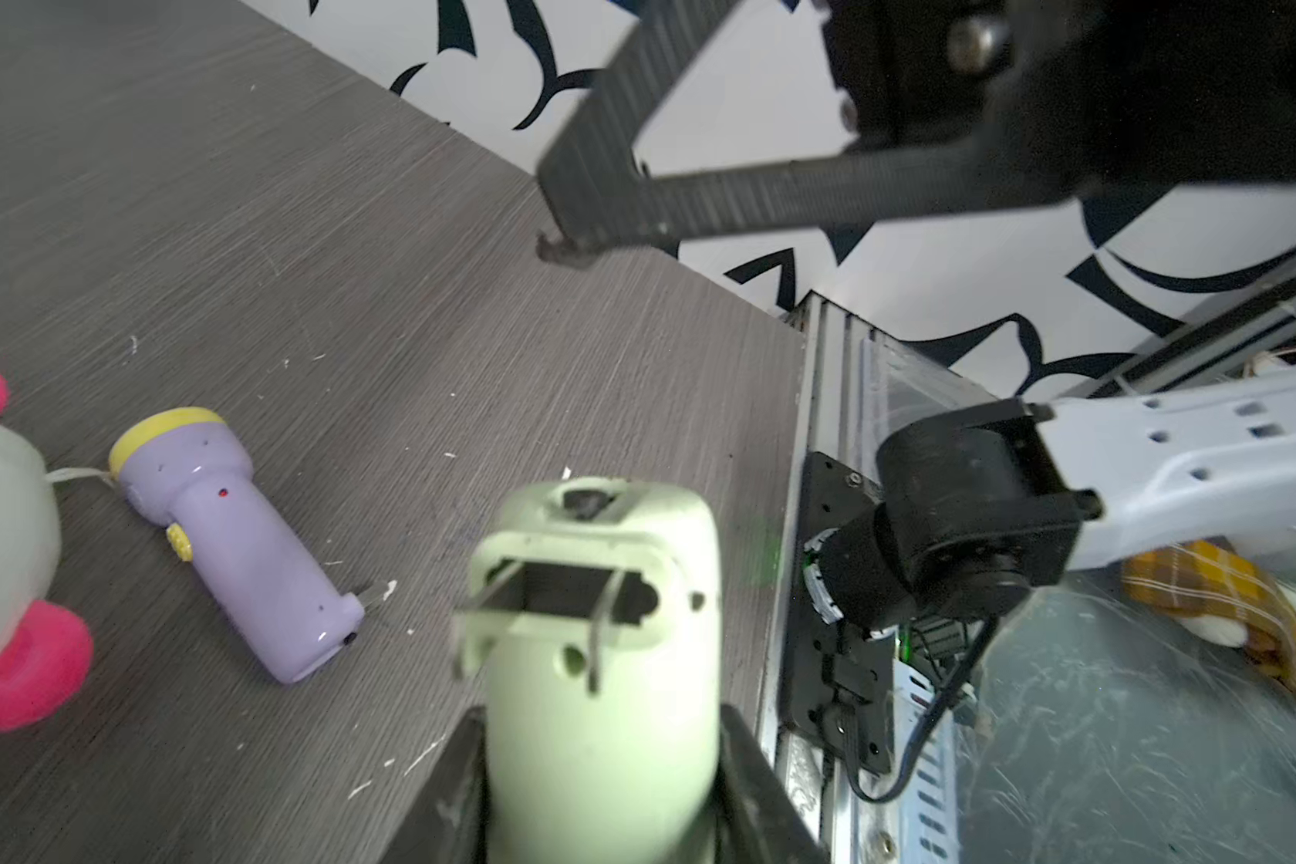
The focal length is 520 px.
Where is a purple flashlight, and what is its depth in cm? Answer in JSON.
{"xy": [237, 544], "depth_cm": 21.7}
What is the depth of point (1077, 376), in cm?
53.4
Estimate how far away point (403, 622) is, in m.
0.254
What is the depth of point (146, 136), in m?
0.361
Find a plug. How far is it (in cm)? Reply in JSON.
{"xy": [594, 640], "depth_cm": 6.1}
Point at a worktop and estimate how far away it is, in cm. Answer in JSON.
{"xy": [237, 199], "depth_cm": 35.9}
